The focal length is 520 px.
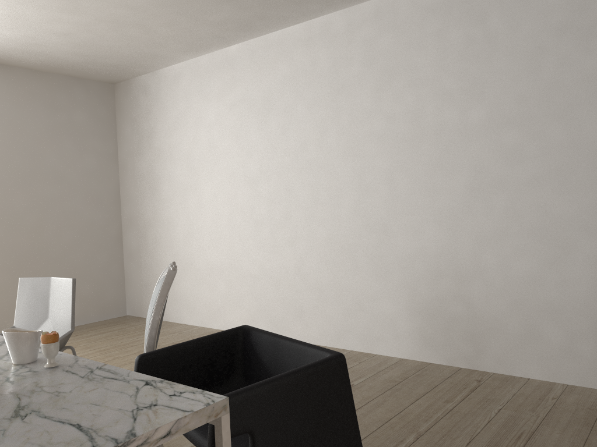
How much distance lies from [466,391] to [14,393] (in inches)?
87.2

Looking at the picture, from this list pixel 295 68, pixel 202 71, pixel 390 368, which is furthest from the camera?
pixel 202 71

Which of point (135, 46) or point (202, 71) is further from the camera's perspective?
point (202, 71)

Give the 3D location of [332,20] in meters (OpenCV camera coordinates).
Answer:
(0.23, -1.42, 3.61)

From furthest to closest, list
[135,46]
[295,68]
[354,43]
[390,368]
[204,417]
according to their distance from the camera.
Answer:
[135,46] → [295,68] → [354,43] → [390,368] → [204,417]

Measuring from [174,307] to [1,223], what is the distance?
1.64 meters

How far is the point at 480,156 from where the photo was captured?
3.02 meters

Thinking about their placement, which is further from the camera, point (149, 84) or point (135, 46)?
point (149, 84)

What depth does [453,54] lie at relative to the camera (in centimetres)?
309

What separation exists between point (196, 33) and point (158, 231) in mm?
1925

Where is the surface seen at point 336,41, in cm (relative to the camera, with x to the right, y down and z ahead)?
(27, -127, 360)

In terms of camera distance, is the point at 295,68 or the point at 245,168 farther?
the point at 245,168

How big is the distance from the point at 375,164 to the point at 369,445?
1856 mm

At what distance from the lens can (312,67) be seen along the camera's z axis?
374 centimetres

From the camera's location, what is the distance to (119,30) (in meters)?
3.77

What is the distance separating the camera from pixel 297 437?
138 centimetres

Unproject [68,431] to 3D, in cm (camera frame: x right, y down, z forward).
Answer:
(-47, 42, 105)

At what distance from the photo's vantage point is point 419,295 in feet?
10.8

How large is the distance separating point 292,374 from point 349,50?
2.70m

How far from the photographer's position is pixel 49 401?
48.4 inches

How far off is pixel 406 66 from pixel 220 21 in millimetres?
1367

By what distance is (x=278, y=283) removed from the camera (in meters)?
4.04

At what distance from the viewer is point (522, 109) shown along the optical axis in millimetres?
2866
